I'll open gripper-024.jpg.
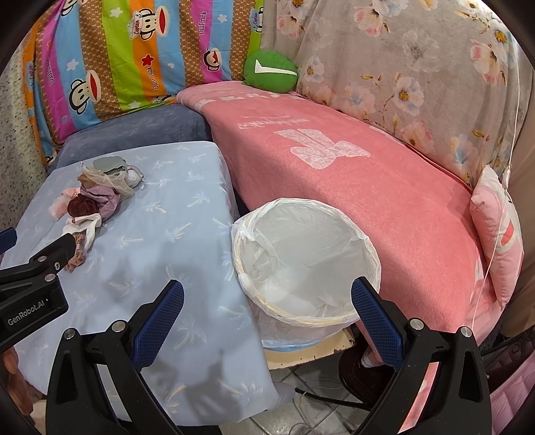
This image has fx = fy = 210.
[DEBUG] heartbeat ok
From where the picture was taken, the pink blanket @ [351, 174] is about 471 millimeters away.
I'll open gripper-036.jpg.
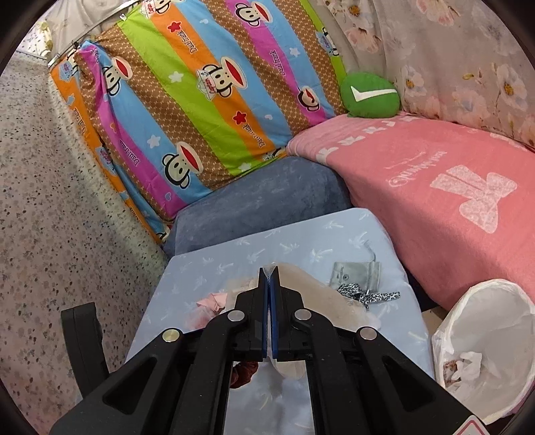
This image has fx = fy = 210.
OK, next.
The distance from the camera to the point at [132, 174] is 785 millimeters.
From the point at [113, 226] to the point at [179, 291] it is 545 millimeters.
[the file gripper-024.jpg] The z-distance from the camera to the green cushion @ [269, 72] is 1023 millimeters.
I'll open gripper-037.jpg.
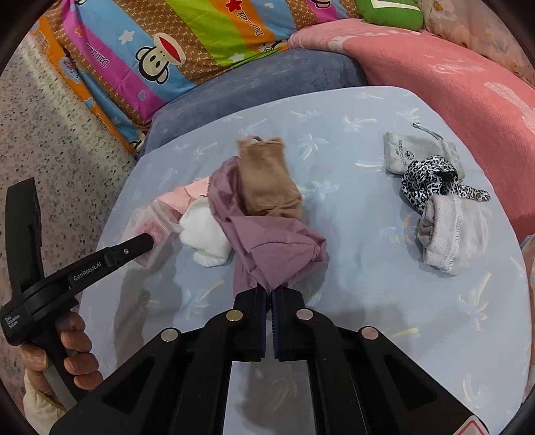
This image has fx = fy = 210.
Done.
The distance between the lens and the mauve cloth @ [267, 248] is 118 millimeters.
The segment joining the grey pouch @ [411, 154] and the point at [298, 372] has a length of 249 millimeters.
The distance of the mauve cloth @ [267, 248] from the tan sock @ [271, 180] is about 45 millimeters.
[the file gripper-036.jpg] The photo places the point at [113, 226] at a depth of 759 millimeters.
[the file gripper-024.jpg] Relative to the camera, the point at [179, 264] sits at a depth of 290 millimeters.
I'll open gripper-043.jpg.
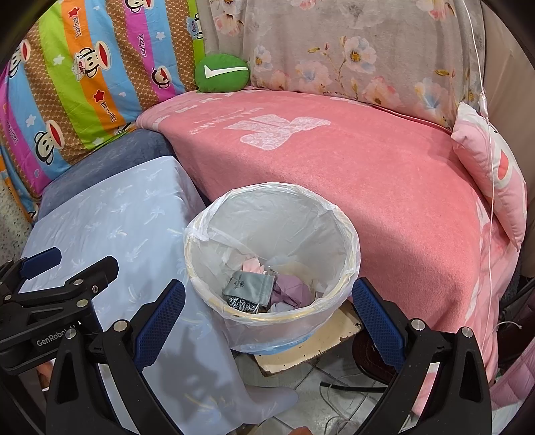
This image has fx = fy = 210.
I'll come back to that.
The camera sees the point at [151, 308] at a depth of 77 millimeters.
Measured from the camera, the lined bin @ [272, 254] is 483 millimeters away.
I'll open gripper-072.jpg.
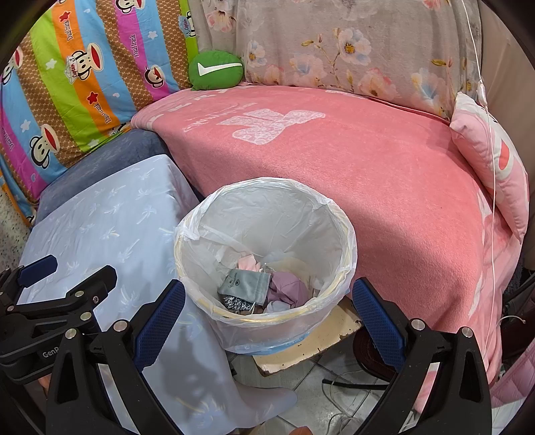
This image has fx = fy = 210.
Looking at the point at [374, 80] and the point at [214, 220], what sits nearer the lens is the point at [214, 220].
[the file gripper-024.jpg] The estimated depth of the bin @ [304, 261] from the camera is 502 millimeters.
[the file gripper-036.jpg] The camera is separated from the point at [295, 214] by 764 millimeters.
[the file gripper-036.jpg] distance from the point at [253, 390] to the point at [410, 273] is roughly 503 millimeters
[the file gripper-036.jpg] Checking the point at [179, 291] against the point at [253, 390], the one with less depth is the point at [253, 390].
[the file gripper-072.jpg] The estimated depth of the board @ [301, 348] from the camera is 377 millimeters.
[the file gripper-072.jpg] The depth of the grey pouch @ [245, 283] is 408 millimeters.
